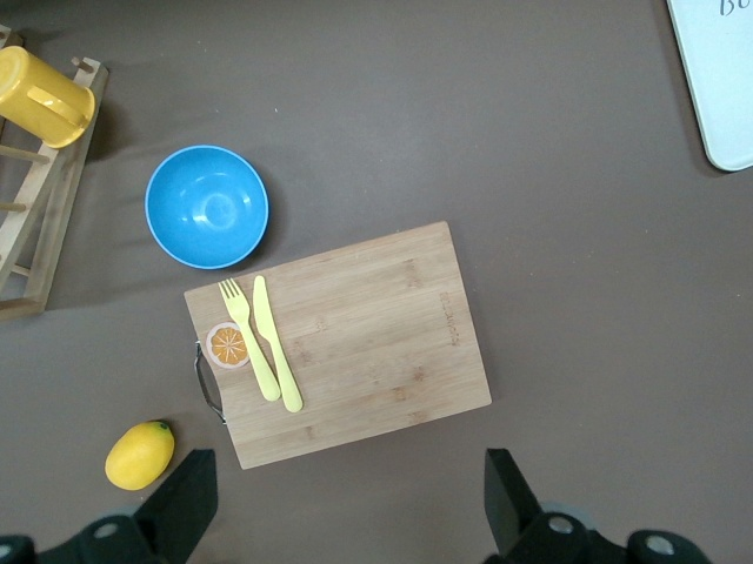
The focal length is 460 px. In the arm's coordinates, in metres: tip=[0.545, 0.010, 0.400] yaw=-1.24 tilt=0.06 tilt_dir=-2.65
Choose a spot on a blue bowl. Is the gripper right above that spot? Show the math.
Blue bowl: pixel (208, 208)
Spot straight below the gripper: (368, 291)
Offset right in the image ≈ -0.187 m
Offset up in the image ≈ 0.104 m
Image right, in the arm's axes = (cos(yaw), sin(yaw)) = (cos(-1.24), sin(-1.24)) = (0.325, -0.946)
Image up, in the arm's axes = (-sin(yaw), cos(yaw)) = (0.946, 0.325)
Move = offset right · image right + offset up · image up = -0.187 · (0.325, -0.946) + 0.104 · (0.946, 0.325) = (0.038, 0.211) m
Target = tip + move = (0.545, 0.010) + (0.038, 0.211) = (0.583, 0.221) m
Length of the move = √(0.038² + 0.211²) = 0.214 m
Lined up (within 0.02 m)? 0.214 ≥ 0.02, so no
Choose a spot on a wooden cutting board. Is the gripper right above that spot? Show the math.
Wooden cutting board: pixel (354, 341)
Spot straight below the gripper: (368, 291)
Offset right in the image ≈ -0.019 m
Offset up in the image ≈ -0.061 m
Image right, in the arm's axes = (cos(yaw), sin(yaw)) = (cos(-1.24), sin(-1.24)) = (0.325, -0.946)
Image up, in the arm's axes = (-sin(yaw), cos(yaw)) = (0.946, 0.325)
Move = offset right · image right + offset up · image up = -0.019 · (0.325, -0.946) + (-0.061) · (0.946, 0.325) = (-0.064, -0.002) m
Target = tip + move = (0.545, 0.010) + (-0.064, -0.002) = (0.481, 0.008) m
Length of the move = √((-0.064)² + (-0.002)²) = 0.064 m
Lined up (within 0.02 m)? 0.064 ≥ 0.02, so no
